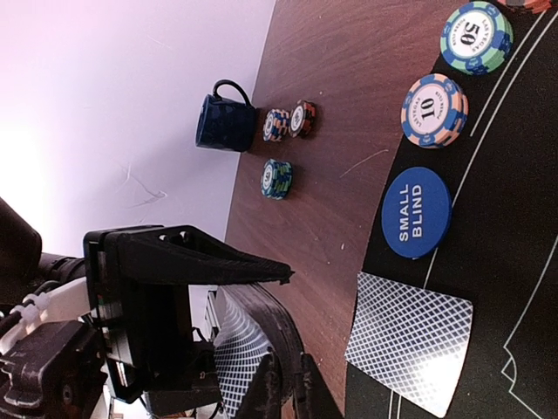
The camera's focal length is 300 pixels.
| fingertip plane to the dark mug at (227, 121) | 0.40 m |
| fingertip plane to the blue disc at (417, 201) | 0.07 m |
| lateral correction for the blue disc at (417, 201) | Right |
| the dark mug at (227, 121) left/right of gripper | Left |
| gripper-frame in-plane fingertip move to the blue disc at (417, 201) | Right 0.07 m and up 0.03 m |
